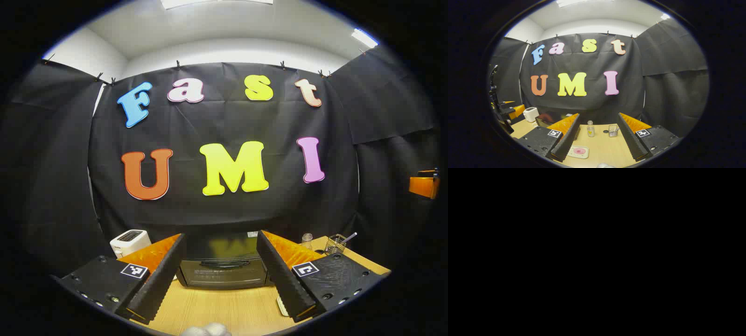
### Tell me the distance between the oven located at (550,119) and the bottle located at (590,129). Tell me briefly.
approx 33.3 cm

### Which one's further back, the bottle located at (590,129) or pixel (548,83)? Answer in a sentence.
Pixel (548,83) is farther.

### From where this photo was taken, how far away is the oven located at (550,119)? Tell me briefly.
Maybe 45.4 cm.

### How far is pixel (550,56) located from pixel (623,35)? Answer in a sentence.
My estimate is 125.3 cm.

### Pick the farther one: pixel (623,35) or pixel (576,71). Answer in a sentence.
Pixel (623,35) lies farther out.

### Estimate the camera's range to pixel (550,56). Answer in a sentence.
That's 79.1 cm.

